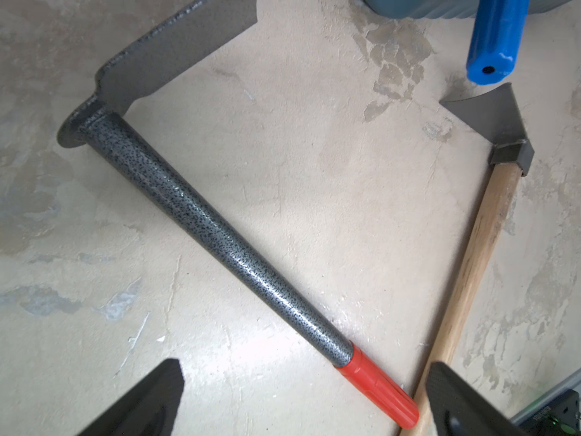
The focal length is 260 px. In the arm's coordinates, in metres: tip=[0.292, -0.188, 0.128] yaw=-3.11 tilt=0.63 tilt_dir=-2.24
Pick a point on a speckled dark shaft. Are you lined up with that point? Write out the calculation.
Speckled dark shaft: pixel (106, 131)
Going straight down, the gripper lands at: (245, 298)
Gap right in the picture ~ -0.077 m
Gap up in the picture ~ 0.096 m
Picture right, in the arm's axes = (cos(yaw), sin(yaw)) = (cos(-3.11), sin(-3.11)) = (-1.000, -0.032)
Picture up, in the arm's axes = (-sin(yaw), cos(yaw)) = (0.032, -1.000)
Move = gap right * picture right + gap up * picture up = -0.077 * (-1.000, -0.032) + 0.096 * (0.032, -1.000) = (0.080, -0.094) m
New position = tip + move = (0.292, -0.188) + (0.080, -0.094) = (0.372, -0.282) m
Distance to move = sqrt(0.080**2 + (-0.094)**2) = 0.123 m
Lined up (within 0.02 m)? 0.123 >= 0.02, so no
